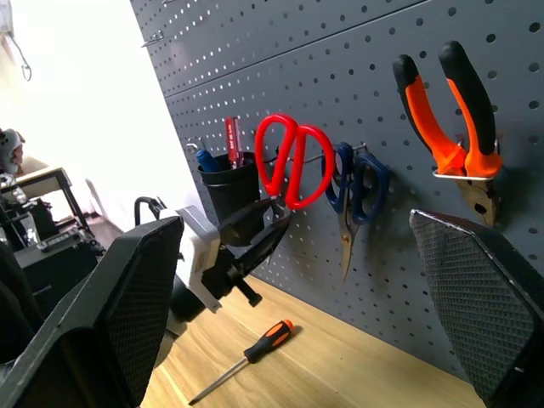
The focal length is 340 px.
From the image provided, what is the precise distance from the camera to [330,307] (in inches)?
20.52

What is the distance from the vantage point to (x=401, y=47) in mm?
283

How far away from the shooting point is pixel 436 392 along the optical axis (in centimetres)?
36.1

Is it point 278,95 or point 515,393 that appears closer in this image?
point 515,393

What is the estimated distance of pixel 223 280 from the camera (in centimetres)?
31.8

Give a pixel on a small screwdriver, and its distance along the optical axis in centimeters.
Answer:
(270, 334), 50.4 centimeters

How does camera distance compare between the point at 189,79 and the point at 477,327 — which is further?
the point at 189,79

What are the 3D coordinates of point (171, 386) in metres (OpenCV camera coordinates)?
(-0.142, 0.274, 0.495)

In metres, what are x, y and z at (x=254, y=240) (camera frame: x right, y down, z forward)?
(-0.012, 0.037, 0.338)

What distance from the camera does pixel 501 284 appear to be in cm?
6.5

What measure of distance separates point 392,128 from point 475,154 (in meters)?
0.107

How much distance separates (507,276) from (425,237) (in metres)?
0.031

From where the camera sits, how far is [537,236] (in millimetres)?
264

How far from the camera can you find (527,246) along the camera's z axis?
0.274 metres

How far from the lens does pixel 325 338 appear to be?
1.592ft

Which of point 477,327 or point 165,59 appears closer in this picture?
point 477,327

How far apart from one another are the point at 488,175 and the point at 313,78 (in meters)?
0.213

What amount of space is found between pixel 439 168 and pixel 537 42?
3.86 inches
